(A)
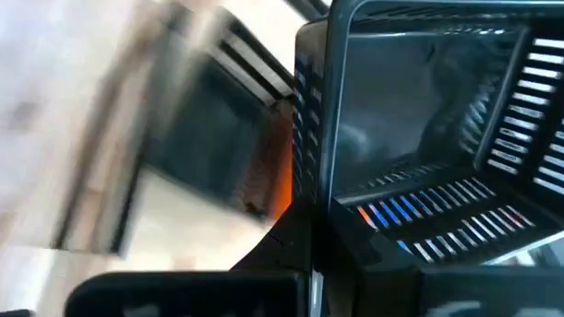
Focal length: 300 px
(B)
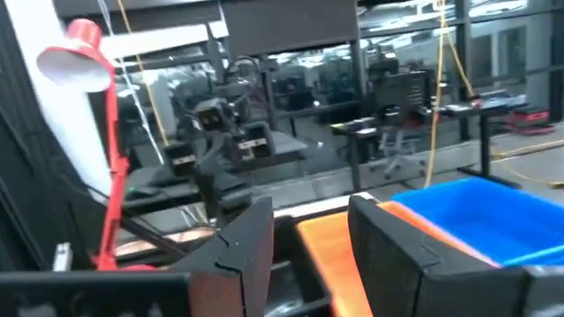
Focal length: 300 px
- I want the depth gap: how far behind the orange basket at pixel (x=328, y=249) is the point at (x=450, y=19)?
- 149.1 inches farther.
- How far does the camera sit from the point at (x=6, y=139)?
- The camera is 91.9 inches from the point at (x=6, y=139).
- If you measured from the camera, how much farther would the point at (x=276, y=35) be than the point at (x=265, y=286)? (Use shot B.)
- About 139.5 inches.
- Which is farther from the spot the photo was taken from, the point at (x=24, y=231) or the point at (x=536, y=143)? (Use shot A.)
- My answer is the point at (x=24, y=231).
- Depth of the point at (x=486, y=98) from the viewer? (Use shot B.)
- Roughly 116.0 inches.
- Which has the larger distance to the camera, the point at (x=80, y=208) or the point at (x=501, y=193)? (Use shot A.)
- My answer is the point at (x=80, y=208).
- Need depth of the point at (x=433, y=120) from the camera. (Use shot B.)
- It's 101.2 inches away.
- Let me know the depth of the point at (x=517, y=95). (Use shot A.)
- That's 7.5 inches.
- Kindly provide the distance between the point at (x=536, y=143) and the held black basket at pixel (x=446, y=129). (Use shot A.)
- Around 2.1 inches.
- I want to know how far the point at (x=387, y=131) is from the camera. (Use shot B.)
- The depth is 105.4 inches.
